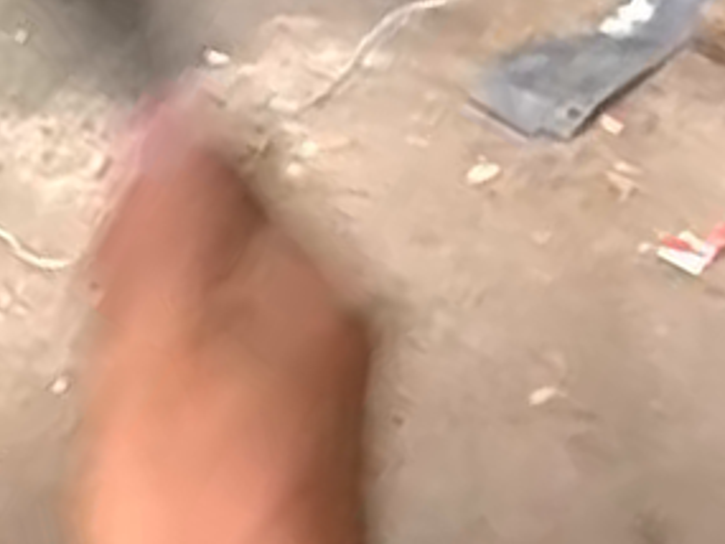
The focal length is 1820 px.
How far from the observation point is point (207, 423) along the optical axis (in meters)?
0.354

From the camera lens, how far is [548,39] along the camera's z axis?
126.7 centimetres

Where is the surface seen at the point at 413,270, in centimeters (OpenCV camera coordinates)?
(3.2, -0.1, 116.5)

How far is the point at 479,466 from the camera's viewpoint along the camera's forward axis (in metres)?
1.093

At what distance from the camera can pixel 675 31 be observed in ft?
4.183

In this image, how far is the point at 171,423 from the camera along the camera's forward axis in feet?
1.162

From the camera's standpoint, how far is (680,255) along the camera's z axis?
1152mm

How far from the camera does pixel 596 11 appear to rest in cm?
129.1

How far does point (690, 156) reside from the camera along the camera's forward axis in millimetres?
1200

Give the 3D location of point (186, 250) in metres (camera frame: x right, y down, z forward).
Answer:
(-0.035, -0.004, 0.361)

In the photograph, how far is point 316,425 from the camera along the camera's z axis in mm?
362
